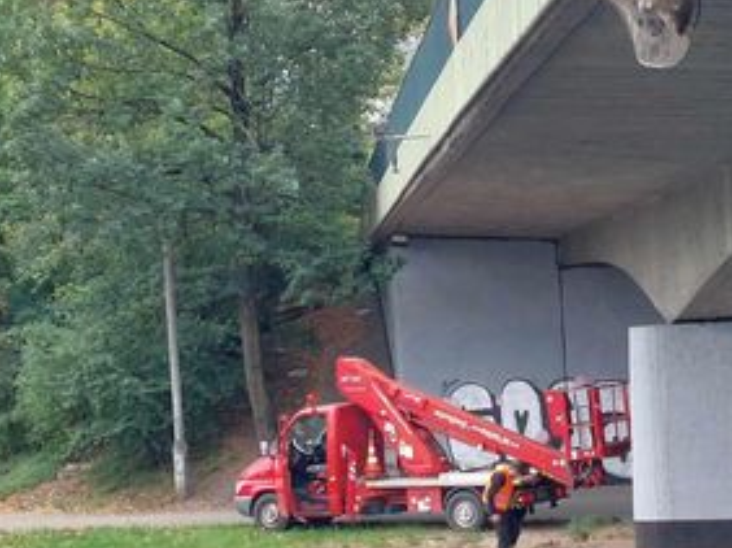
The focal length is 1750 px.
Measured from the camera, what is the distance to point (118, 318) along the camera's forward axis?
28755mm

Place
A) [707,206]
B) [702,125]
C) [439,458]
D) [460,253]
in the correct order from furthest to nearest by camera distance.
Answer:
[460,253], [439,458], [707,206], [702,125]

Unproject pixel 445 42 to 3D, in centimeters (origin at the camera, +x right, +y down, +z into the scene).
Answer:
(76, -224, 1694)

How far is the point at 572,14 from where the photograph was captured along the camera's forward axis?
11.1 m

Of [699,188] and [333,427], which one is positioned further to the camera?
[333,427]

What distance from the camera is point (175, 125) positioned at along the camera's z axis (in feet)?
87.8

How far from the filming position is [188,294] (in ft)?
95.3

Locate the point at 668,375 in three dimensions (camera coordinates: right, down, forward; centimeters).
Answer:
(357, 120, 2087)

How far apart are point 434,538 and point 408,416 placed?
2068mm

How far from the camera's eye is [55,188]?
26.5m

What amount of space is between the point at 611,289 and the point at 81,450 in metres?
9.80

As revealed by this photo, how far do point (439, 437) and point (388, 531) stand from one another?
261 centimetres

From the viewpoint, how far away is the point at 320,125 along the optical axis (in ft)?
91.6

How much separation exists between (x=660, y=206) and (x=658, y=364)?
6.17 ft

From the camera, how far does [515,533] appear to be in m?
21.4

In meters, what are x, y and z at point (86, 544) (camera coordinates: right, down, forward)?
(-3.75, 3.62, 23.37)

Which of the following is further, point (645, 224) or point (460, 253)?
point (460, 253)

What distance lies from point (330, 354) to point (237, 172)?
646 cm

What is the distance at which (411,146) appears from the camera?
20177 millimetres

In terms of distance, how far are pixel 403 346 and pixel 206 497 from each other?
4204 millimetres

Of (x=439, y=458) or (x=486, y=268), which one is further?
(x=486, y=268)

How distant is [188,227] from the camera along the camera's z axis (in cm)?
2783

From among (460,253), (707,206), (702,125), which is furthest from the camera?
(460,253)
